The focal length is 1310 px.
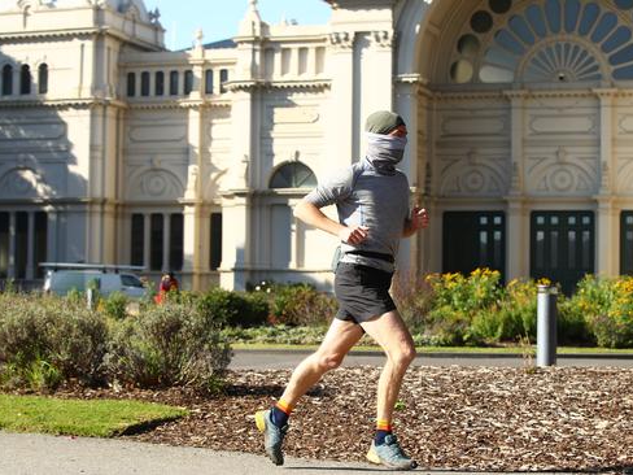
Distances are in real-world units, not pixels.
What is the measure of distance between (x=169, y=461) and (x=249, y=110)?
3968 centimetres

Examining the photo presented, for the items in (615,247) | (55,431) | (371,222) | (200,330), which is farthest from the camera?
(615,247)

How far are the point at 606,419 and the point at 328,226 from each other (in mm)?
4068

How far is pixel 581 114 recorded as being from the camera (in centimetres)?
4819

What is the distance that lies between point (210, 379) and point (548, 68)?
122ft

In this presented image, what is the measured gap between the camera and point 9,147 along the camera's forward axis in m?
56.2

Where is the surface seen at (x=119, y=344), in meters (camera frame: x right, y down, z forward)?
(-2.19, 1.20, 14.67)

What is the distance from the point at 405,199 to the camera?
10.1 meters

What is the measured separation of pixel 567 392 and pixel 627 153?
3529 cm

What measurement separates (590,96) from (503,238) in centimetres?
611

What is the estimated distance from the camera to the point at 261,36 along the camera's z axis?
162ft

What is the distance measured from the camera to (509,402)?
511 inches

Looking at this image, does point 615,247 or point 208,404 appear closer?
point 208,404

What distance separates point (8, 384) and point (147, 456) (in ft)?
15.3

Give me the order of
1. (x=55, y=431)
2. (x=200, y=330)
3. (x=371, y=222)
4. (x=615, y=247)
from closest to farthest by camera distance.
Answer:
(x=371, y=222) → (x=55, y=431) → (x=200, y=330) → (x=615, y=247)

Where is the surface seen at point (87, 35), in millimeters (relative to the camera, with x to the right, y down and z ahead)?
(-9579, -8441, 54972)

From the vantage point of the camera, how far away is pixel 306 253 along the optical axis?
4832 cm

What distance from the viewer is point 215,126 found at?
54.7m

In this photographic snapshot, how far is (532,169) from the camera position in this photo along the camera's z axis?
48.8 meters

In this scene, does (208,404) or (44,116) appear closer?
(208,404)

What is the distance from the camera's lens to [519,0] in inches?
1945

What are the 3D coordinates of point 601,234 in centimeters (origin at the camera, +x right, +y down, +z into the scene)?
(1036, -12, 4756)

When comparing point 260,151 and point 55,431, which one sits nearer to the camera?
point 55,431
